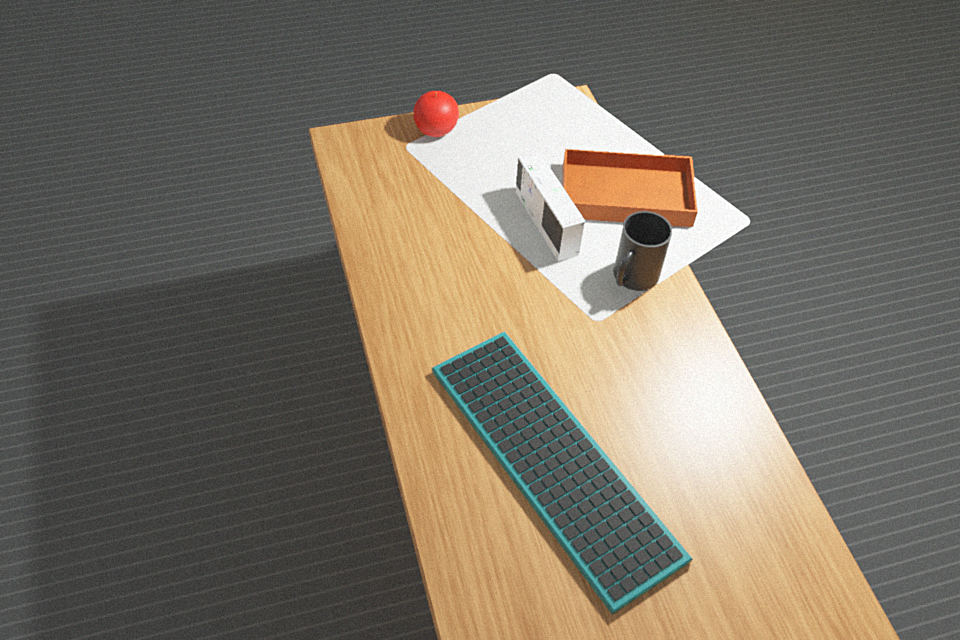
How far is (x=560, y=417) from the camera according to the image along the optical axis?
129.3 centimetres

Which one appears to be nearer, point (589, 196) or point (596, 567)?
point (596, 567)

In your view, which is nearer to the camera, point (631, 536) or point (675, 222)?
point (631, 536)

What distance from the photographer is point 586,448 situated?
126.3 centimetres

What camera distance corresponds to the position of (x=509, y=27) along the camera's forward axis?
2.982 meters

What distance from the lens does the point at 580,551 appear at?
1171 millimetres

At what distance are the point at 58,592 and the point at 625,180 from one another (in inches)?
52.60

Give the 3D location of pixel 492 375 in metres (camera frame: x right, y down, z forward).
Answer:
(0.018, 0.081, 1.334)

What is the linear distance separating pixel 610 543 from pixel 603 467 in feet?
0.363

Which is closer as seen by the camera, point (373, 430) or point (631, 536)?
point (631, 536)

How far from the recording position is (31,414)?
201.8 centimetres

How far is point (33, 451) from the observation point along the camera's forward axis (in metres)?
1.961

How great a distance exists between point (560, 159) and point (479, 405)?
56.3cm

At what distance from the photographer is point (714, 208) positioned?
1.588 m

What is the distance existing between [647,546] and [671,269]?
19.79 inches

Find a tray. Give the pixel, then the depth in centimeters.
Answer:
(630, 185), 161.3 centimeters

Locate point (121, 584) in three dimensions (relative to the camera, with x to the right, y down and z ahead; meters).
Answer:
(-0.701, 0.517, 1.785)

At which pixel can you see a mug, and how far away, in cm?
[639, 258], 140.7 cm

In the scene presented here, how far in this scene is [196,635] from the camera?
5.671 ft
